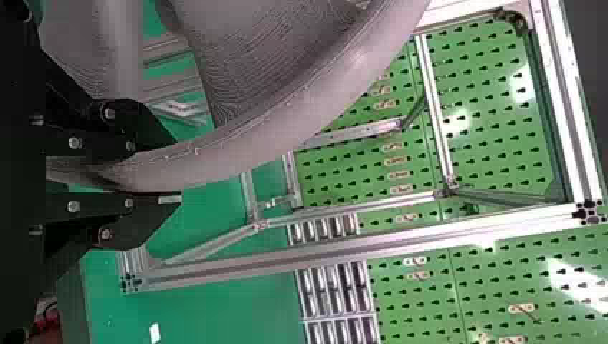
How far off is the point at [423, 60] from whoever took this picture? Round it. Don't use digits.
Answer:
sixty-three centimetres
At what distance from the camera does the point at [416, 79] appear? Round it. Don't use digits.
Answer:
one hundred seven centimetres
Compute the depth of the point at [488, 123] in camera coordinates. Round it. Don't use digits.
Answer:
one hundred two centimetres
How much distance separates the camera from the point at [151, 261]? Round it. Don't use digits.
Answer:
thirty-four centimetres
From this vantage point, how far off is the point at [469, 80]? Round it. Don't use digits.
Answer:
one hundred four centimetres
Depth of the point at [494, 255] from the viewer? Round it. Don't use digits.
Answer:
one hundred two centimetres
